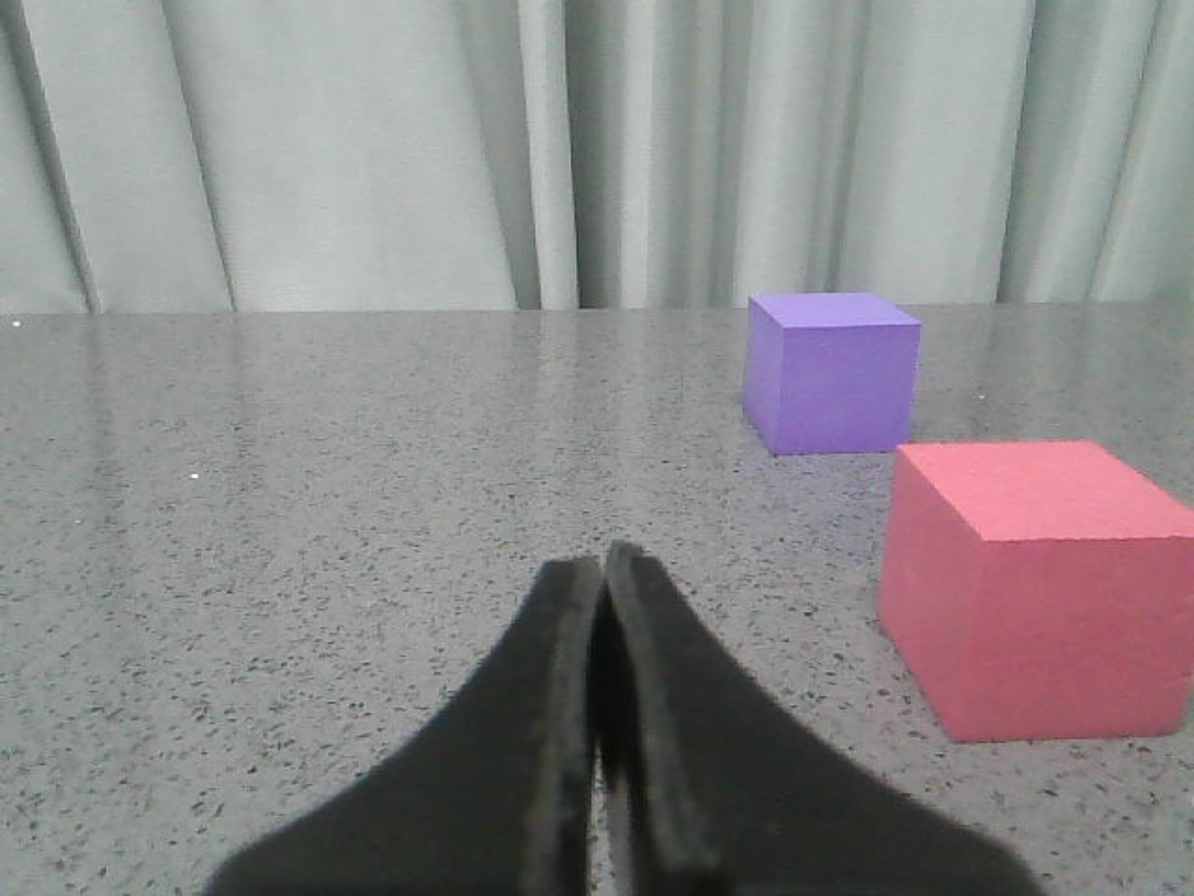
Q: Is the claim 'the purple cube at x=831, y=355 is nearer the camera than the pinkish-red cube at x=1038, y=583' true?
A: no
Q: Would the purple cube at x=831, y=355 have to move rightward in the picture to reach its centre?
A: no
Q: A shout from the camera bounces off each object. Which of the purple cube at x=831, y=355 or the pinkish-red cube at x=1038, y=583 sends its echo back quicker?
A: the pinkish-red cube
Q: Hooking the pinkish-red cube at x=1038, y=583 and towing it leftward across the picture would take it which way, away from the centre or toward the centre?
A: toward the centre
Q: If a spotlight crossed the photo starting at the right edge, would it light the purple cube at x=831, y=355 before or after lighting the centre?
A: before
